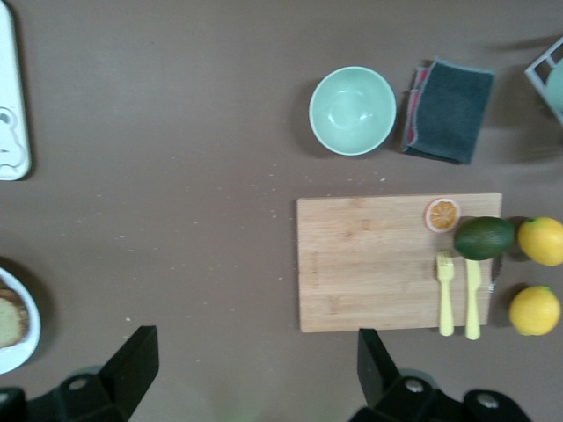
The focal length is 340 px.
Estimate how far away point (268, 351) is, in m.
0.622
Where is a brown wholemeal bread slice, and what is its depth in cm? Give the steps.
Pixel: (14, 320)
Endpoints: (14, 291), (14, 344)
Size in pixels = 344 - 291 = 53 px
True size ≈ 9.0 cm
Depth = focal length × true size / size in pixels = 340 × 9.0 / 53 = 57.7 cm
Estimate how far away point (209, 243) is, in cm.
57.5
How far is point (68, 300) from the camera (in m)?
0.599
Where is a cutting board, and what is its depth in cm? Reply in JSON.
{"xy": [368, 248], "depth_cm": 56.2}
